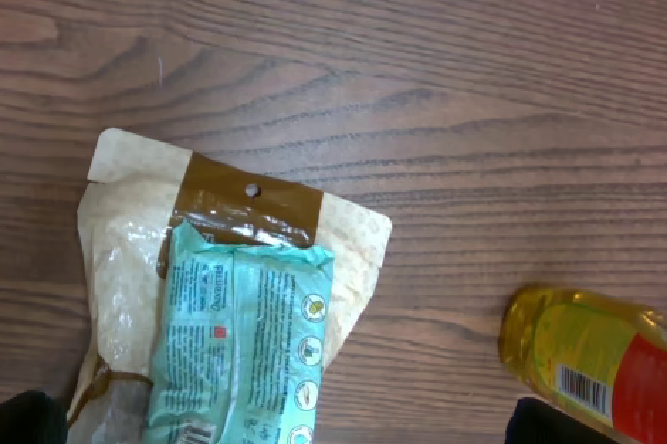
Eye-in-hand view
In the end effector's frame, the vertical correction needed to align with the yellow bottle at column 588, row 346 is 6.6 centimeters down.
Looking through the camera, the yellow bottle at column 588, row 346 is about 22.4 centimeters away.
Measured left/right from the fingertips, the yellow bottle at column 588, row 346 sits 15.2 centimeters right.
